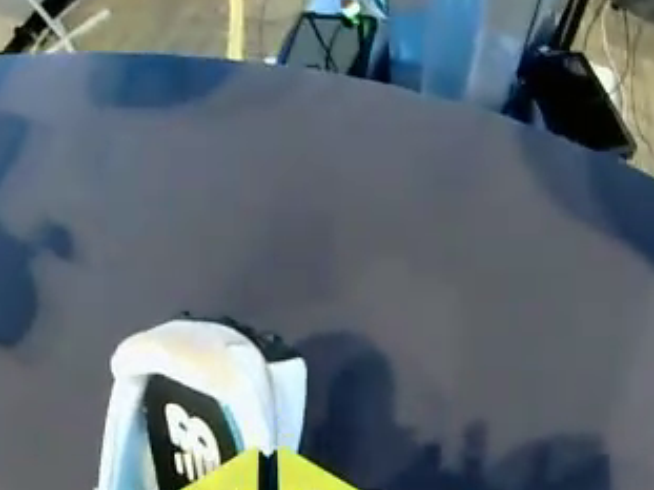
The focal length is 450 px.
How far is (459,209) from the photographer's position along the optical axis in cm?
30.1

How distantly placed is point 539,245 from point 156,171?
0.970 ft

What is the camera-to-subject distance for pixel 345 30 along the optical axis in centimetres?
95.8

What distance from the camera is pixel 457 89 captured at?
69.1cm

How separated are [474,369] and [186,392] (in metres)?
0.174

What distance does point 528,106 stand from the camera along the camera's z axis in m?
0.847

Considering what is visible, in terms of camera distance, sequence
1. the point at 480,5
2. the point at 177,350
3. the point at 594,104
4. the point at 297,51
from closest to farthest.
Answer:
the point at 177,350
the point at 480,5
the point at 594,104
the point at 297,51

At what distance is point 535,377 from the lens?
0.255 metres

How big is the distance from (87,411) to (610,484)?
1.227ft

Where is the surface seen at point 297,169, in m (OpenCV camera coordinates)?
(-0.021, -0.056, 0.324)

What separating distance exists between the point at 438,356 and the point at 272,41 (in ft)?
4.694

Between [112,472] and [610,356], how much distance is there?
12.28 inches

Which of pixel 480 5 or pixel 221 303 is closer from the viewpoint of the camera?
pixel 221 303

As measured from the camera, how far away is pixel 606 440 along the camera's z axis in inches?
9.18

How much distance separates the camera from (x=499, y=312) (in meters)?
0.273

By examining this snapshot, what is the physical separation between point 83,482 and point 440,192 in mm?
333

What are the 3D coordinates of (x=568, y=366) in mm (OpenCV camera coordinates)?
(162, 76, 255)

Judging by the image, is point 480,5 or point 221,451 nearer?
point 221,451

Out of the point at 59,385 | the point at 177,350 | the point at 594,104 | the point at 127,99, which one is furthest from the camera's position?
the point at 594,104

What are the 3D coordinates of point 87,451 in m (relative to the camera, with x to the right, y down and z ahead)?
(-0.170, 0.148, 0.261)

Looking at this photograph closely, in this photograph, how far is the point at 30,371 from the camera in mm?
287

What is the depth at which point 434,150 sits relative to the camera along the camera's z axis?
0.319 meters

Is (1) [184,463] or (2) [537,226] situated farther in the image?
(2) [537,226]
